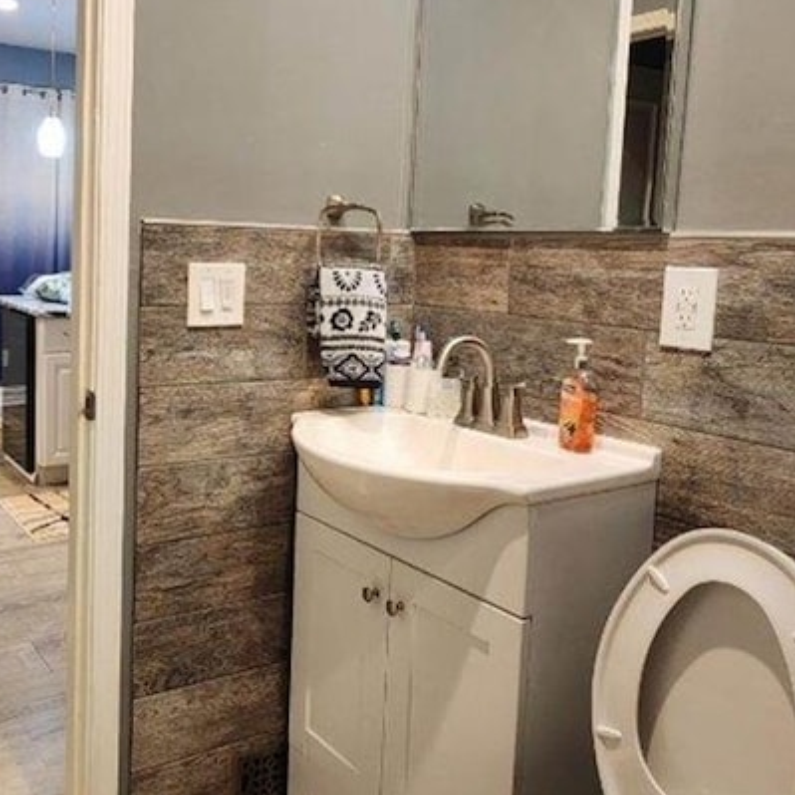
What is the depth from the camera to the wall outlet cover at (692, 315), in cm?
144.6
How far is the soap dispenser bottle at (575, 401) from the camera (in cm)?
155.3
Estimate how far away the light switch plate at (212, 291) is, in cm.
174.3
